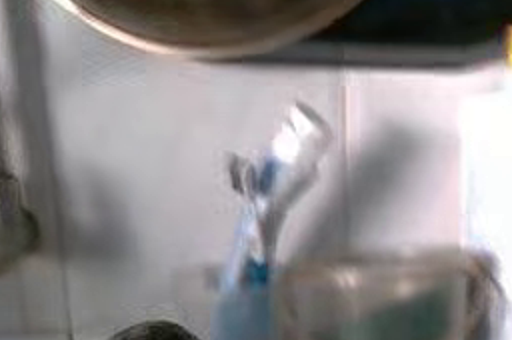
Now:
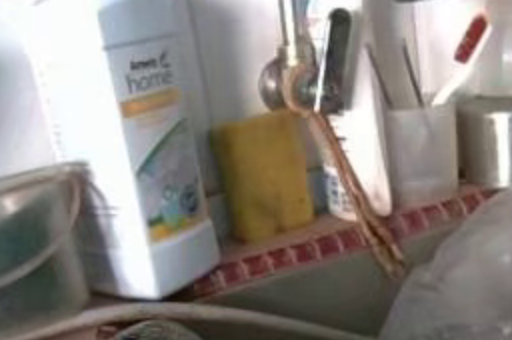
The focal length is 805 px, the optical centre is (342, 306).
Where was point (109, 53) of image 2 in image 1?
out of view
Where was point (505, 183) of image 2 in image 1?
out of view
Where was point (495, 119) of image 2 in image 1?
out of view
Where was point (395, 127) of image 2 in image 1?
out of view
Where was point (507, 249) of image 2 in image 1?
out of view
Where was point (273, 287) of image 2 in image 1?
out of view
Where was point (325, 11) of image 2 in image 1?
out of view
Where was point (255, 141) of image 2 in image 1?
out of view
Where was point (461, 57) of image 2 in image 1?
out of view
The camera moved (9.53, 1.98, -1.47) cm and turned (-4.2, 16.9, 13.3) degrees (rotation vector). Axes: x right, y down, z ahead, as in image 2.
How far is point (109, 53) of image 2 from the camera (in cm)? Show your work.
Same point in image 1: out of view, so can't triangulate
Depth by eye ≈ 47.1 cm
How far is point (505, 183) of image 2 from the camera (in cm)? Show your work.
Same point in image 1: out of view, so can't triangulate
Depth by eye ≈ 67.4 cm
